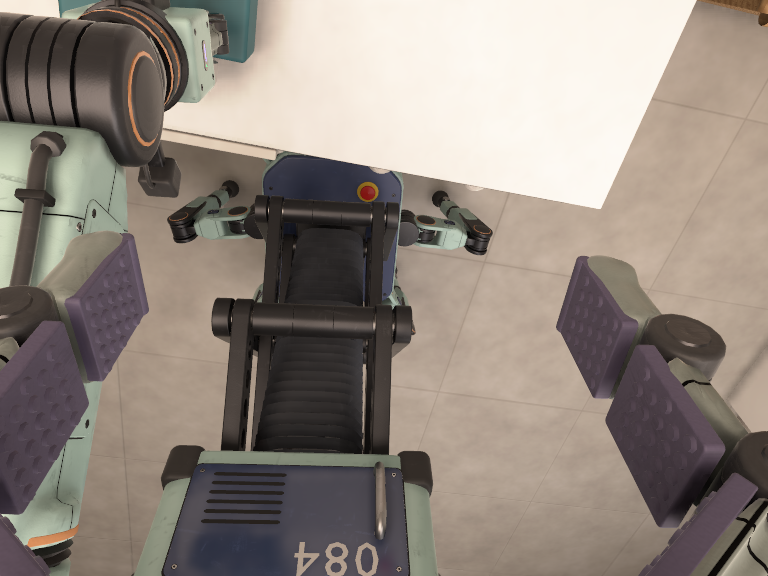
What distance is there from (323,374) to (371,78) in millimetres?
430

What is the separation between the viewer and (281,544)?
52.0cm

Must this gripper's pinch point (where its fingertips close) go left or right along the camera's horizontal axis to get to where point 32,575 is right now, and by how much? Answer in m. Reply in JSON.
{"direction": "left", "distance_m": 0.034}

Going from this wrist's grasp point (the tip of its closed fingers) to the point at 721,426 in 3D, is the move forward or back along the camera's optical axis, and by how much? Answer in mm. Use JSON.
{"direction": "back", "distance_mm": 46}

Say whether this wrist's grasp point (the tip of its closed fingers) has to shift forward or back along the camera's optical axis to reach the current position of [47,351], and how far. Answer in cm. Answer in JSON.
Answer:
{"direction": "back", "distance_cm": 4.3}

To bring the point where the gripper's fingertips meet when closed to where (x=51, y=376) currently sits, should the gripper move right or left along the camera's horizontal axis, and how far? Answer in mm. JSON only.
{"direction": "left", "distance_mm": 53}

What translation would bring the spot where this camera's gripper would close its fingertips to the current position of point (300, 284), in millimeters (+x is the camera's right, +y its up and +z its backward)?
(-147, 5, -875)

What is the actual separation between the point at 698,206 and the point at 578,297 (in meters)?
1.716

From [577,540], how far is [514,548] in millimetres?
286

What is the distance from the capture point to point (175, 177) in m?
0.406

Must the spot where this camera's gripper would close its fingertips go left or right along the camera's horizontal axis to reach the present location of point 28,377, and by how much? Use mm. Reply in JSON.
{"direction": "left", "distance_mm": 53}

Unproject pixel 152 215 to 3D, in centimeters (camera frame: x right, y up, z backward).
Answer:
(-65.5, 20.5, -156.2)

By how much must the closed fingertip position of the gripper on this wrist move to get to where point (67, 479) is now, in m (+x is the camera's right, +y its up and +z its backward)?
(-0.133, -0.086, -0.103)

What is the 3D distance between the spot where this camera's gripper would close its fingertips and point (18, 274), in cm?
15.6

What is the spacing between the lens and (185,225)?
1.301m

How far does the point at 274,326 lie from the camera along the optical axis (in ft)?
2.338

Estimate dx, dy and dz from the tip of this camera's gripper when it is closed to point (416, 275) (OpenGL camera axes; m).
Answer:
(0.106, 0.037, -1.559)

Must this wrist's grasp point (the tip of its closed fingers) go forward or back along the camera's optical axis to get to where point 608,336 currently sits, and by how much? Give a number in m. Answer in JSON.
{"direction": "back", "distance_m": 0.022}

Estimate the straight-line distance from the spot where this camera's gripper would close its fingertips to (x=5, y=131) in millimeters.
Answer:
202

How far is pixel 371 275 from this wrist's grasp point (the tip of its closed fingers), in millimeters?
826
